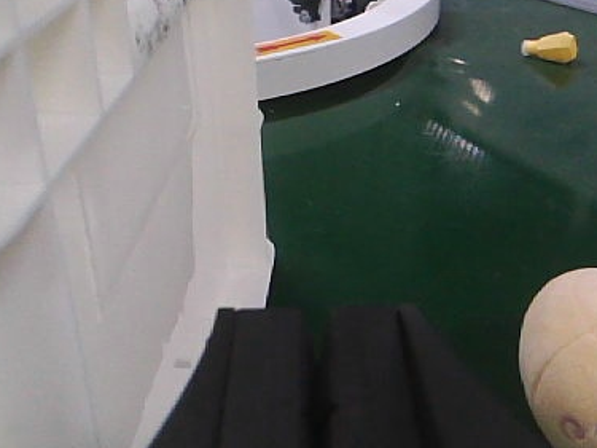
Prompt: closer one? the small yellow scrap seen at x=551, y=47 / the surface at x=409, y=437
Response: surface at x=409, y=437

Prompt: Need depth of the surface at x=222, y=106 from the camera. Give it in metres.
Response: 0.314

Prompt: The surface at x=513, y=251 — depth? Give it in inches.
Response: 16.2

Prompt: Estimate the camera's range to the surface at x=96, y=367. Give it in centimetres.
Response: 17.3

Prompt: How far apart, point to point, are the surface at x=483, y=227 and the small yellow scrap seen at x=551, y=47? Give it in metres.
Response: 0.282

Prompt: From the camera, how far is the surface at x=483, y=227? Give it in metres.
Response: 0.433

